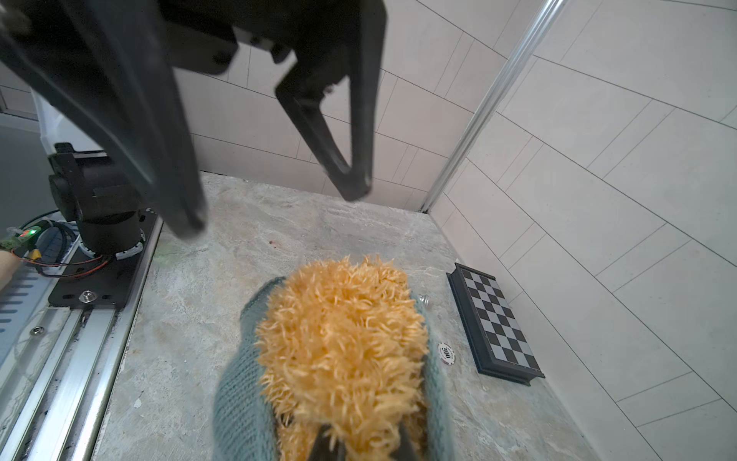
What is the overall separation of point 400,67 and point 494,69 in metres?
0.267

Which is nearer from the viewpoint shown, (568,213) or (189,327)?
(189,327)

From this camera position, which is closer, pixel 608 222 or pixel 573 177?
pixel 608 222

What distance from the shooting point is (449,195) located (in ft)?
2.787

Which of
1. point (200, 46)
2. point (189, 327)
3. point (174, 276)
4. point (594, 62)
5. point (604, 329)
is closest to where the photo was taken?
point (200, 46)

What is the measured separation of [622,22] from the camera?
0.504 meters

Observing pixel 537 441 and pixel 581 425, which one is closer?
pixel 537 441

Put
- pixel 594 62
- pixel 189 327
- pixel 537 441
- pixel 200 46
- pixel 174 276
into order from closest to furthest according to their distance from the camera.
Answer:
1. pixel 200 46
2. pixel 189 327
3. pixel 174 276
4. pixel 537 441
5. pixel 594 62

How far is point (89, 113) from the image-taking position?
6.8cm

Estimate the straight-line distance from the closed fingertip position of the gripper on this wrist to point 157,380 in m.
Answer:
0.320

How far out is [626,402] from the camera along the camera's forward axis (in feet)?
1.492

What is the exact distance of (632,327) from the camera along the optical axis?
1.499 ft

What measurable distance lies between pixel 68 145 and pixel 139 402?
0.262 metres

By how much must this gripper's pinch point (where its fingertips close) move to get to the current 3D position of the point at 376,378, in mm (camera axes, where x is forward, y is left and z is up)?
(-18, -7, 15)

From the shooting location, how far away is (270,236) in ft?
1.724

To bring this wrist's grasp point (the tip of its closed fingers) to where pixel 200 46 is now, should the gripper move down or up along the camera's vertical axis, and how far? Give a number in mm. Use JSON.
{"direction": "up", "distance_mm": 125}

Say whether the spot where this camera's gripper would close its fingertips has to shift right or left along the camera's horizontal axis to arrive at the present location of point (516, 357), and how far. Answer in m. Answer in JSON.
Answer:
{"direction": "right", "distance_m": 0.315}

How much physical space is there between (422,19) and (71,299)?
77.1 centimetres

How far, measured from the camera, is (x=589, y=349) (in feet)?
1.658

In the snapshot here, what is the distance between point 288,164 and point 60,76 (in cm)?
66.0

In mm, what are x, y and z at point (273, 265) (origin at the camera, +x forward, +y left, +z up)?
(476, 150, -30)

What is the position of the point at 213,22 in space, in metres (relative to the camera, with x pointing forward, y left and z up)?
(0.101, 0.055, 0.082)

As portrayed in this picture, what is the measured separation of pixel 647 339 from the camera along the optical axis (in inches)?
17.31

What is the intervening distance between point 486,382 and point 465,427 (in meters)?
0.109

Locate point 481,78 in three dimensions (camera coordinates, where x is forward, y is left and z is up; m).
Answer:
(0.692, -0.337, 0.425)

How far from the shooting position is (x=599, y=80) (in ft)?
1.731

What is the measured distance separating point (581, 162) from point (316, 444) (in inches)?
28.03
